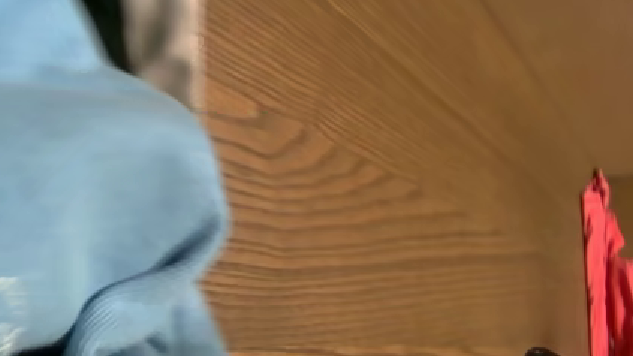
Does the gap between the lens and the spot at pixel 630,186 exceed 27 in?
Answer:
Yes
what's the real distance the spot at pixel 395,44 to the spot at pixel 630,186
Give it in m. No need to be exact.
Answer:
1.00 m
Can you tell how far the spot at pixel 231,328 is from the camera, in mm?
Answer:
222 mm
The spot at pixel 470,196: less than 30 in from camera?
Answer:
Yes
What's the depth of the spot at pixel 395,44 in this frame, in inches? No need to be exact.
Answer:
15 in
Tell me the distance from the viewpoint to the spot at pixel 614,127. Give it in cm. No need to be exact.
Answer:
88 cm
